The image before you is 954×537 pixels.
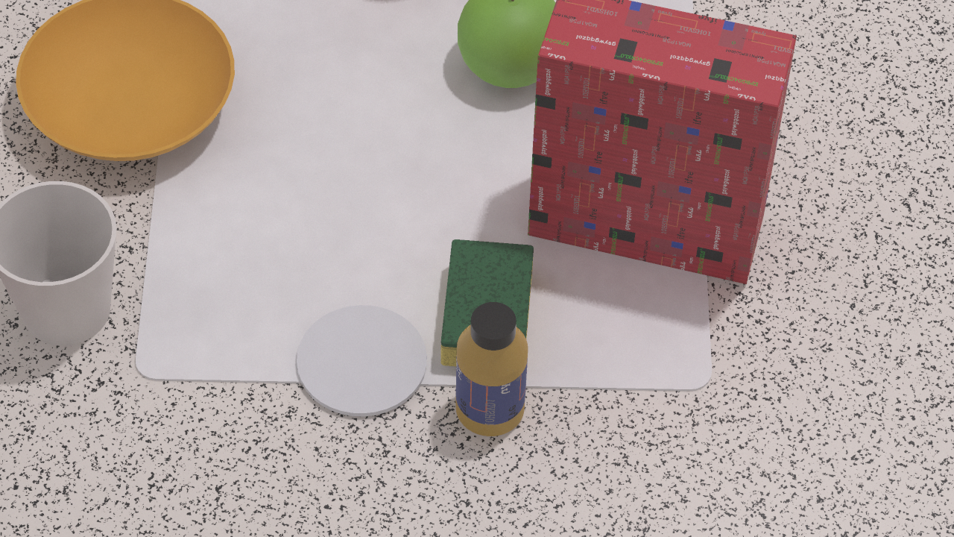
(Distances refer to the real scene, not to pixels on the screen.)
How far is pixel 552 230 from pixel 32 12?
1.494 feet

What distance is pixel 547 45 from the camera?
1.65 metres

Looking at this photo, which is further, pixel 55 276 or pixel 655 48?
pixel 55 276

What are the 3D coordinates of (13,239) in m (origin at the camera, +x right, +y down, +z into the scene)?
(-0.322, -0.020, 1.723)

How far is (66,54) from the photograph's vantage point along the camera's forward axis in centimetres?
187.7

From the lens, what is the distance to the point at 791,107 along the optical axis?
1.88 meters

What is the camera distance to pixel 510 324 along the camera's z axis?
162.9 centimetres

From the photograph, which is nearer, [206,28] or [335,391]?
[335,391]

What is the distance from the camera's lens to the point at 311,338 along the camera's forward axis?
1742 millimetres

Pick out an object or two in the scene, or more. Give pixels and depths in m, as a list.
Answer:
- bowl (125, 77): 1.879 m
- cup (58, 250): 1.756 m

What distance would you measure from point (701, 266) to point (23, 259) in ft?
1.58

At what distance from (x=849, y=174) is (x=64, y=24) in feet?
1.97

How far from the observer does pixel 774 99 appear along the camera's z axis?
63.85 inches

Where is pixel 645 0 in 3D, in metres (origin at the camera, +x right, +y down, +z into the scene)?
(0.132, -0.210, 1.940)

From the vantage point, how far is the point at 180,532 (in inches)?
65.20

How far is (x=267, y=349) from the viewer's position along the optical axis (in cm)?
174.1

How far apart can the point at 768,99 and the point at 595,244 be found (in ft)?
0.72

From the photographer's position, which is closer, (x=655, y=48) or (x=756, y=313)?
(x=655, y=48)
